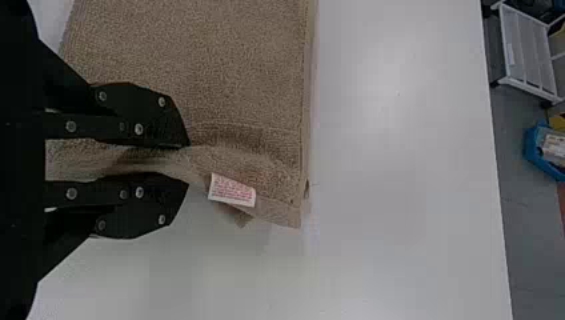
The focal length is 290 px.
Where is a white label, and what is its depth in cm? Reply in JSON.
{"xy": [232, 191], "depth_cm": 17.7}
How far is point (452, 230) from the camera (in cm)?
26.1
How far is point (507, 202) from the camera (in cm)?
141.3
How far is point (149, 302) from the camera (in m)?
0.175
